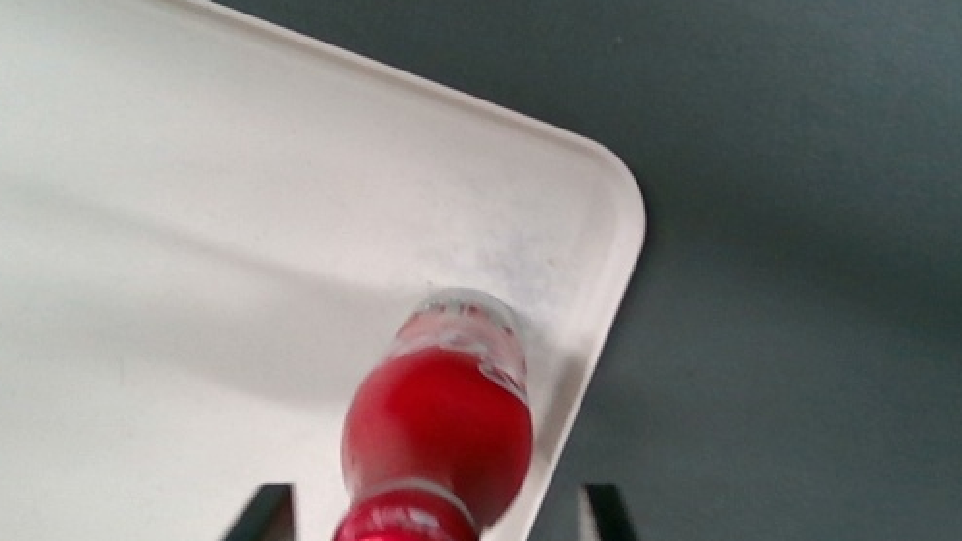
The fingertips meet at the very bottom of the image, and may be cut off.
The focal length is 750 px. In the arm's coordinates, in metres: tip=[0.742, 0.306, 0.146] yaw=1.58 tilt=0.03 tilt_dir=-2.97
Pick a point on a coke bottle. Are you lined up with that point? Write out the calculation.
Coke bottle: pixel (435, 464)
Spot straight below the gripper: (428, 517)
Error right in the picture: about 0.001 m
Error up in the picture: about 0.006 m
Picture right, in the arm's axes = (cos(yaw), sin(yaw)) = (cos(1.58), sin(1.58)) = (-0.009, 1.000)
Picture up, in the arm's axes = (-sin(yaw), cos(yaw)) = (-1.000, -0.009)
Move = error right * picture right + error up * picture up = 0.001 * (-0.009, 1.000) + 0.006 * (-1.000, -0.009) = (-0.006, 0.001) m
Goal = tip + move = (0.742, 0.306) + (-0.006, 0.001) = (0.736, 0.307) m
Distance to move = sqrt((-0.006)^2 + 0.001^2) = 0.006 m
Lined up (within 0.02 m)? 0.006 < 0.02, so yes
